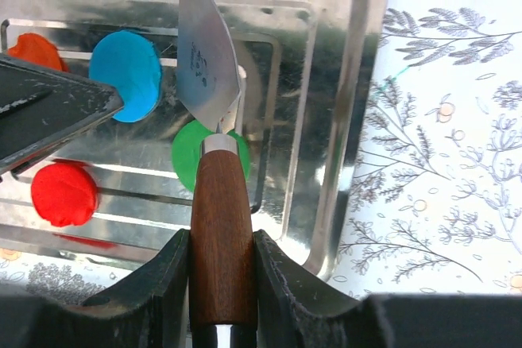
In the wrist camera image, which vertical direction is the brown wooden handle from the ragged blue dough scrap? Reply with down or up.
down

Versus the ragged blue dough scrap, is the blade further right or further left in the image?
right

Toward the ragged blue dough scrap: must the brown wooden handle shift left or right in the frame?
left

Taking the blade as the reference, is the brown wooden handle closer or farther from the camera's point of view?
closer

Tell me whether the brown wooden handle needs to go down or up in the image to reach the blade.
up

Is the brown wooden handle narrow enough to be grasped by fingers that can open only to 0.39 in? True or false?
false

